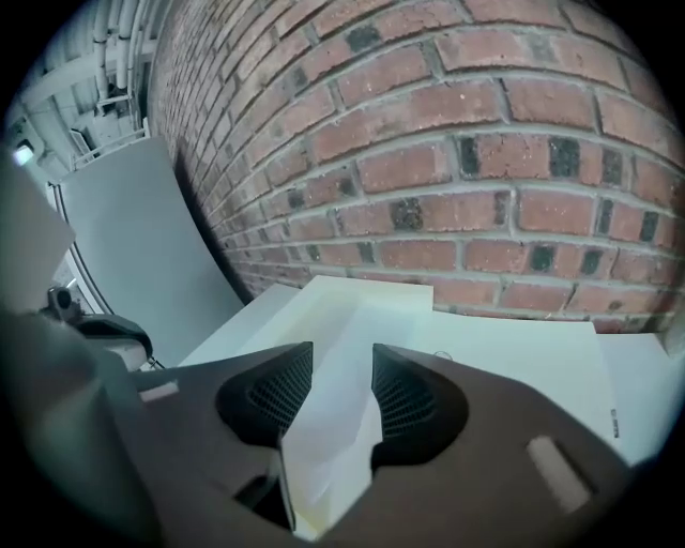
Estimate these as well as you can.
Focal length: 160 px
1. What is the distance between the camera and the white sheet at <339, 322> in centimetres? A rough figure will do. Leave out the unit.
25
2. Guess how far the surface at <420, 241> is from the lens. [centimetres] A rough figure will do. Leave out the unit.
20
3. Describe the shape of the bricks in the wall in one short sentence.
The bricks are rectangular.
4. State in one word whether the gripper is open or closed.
Open
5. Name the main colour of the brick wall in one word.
Red
